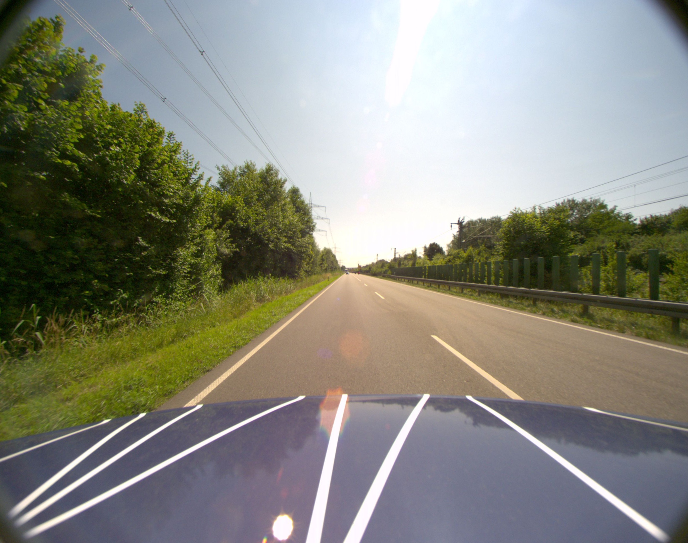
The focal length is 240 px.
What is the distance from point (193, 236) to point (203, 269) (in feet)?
4.98

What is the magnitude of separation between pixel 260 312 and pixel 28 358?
621 cm

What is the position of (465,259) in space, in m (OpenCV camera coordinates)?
(10.62, -1.25, 21.25)

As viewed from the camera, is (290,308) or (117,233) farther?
(290,308)

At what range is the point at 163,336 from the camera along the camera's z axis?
5.88 metres

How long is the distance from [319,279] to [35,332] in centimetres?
2709

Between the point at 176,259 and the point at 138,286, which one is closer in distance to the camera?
the point at 138,286

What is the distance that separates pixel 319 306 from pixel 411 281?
19422 millimetres

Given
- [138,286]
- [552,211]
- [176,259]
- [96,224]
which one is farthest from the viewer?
[552,211]

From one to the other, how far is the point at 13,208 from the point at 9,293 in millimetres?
1772

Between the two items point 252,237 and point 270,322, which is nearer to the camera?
point 270,322

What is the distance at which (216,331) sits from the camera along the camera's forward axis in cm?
752

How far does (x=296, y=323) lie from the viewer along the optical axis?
7969mm

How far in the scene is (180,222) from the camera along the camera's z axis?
8.53 m

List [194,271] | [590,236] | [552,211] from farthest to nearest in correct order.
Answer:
[590,236] → [552,211] → [194,271]

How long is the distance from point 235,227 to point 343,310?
31.6 ft

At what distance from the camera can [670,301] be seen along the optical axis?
730 centimetres

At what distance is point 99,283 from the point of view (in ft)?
21.5

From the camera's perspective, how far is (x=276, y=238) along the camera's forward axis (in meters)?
18.9

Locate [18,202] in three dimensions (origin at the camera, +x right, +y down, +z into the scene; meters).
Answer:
(-6.92, -1.51, 5.11)

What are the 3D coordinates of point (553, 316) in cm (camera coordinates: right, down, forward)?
(689, 140, 798)

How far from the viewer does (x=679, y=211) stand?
96.5 ft

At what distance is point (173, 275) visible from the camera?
8.67 meters
